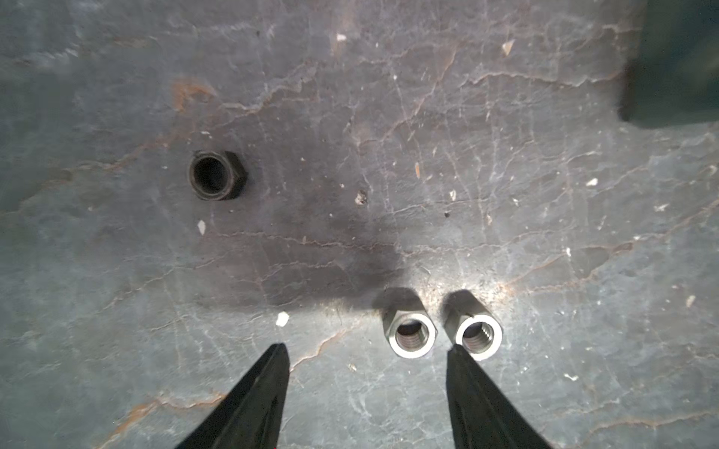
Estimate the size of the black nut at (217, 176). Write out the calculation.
True size: about 2.0 cm
Edge pixels: (217, 152), (217, 200)
Apparent size = 200 - 152 = 48 px
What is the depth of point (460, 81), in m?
0.118
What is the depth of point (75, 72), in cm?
11.3
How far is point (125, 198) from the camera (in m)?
0.122
